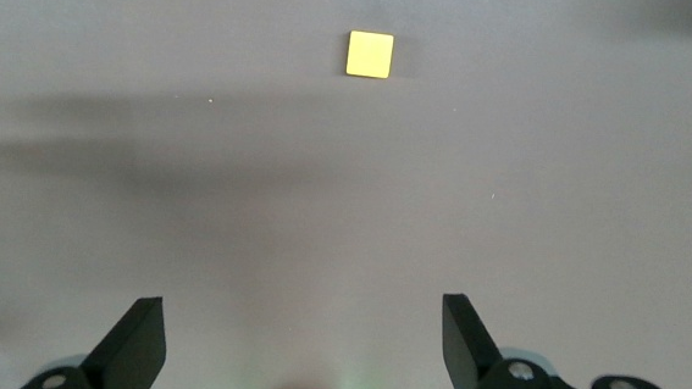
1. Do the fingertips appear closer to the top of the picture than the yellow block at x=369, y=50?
No.
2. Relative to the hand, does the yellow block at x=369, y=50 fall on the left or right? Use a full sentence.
In this image, the yellow block at x=369, y=50 sits on the gripper's right.
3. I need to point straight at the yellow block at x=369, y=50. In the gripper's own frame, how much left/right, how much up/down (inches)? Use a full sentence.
The sideways and vertical offset from the gripper's axis to the yellow block at x=369, y=50 is 2.1 in to the right and 4.3 in up.
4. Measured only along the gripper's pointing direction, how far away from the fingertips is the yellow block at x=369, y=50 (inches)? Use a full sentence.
The remaining forward travel before the fingers are even with the yellow block at x=369, y=50 is 15.8 in.
